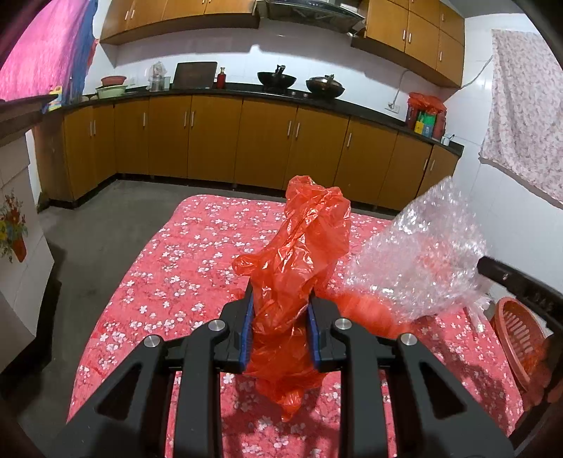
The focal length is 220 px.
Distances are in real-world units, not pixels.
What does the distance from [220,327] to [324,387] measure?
14.0 centimetres

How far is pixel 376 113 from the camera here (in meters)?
1.75

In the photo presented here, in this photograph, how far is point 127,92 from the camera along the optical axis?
4.826ft

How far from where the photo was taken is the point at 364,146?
144.5cm

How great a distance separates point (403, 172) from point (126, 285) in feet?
6.10

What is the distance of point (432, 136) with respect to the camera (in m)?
1.60

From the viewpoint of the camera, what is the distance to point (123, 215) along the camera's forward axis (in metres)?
1.15

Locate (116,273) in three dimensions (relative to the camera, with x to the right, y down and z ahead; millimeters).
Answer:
(-770, 210, 787)

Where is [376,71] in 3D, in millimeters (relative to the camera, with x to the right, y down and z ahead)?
(912, -1513, 1537)

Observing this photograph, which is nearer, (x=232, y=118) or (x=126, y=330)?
(x=126, y=330)

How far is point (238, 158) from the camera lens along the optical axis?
1496 millimetres

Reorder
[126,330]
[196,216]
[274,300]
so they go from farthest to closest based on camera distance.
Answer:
[196,216], [126,330], [274,300]

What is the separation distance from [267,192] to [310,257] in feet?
5.27

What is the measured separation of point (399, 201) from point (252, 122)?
1.35 metres

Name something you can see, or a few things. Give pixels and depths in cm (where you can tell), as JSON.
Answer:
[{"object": "white cabinet", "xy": [17, 246]}, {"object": "crumpled red plastic bag", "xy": [302, 254], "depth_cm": 10.6}, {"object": "red flowered table", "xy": [175, 282], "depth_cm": 22.5}, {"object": "flowered cloth", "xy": [528, 105]}]

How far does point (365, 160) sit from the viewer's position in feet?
4.93

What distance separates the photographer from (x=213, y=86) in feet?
5.24

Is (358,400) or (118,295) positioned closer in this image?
(358,400)
